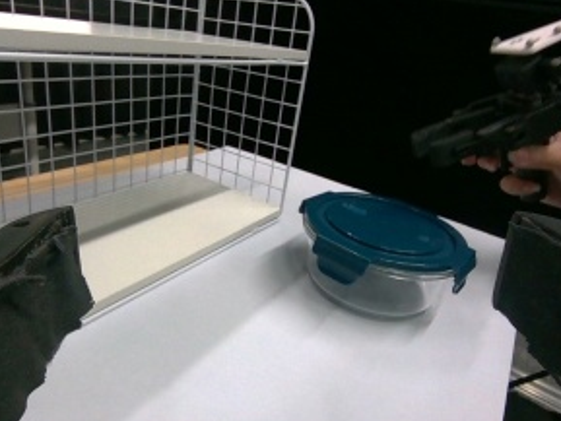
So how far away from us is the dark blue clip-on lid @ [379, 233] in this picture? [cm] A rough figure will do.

38 cm

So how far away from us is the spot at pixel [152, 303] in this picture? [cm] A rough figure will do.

34 cm

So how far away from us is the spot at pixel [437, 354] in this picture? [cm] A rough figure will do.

35 cm

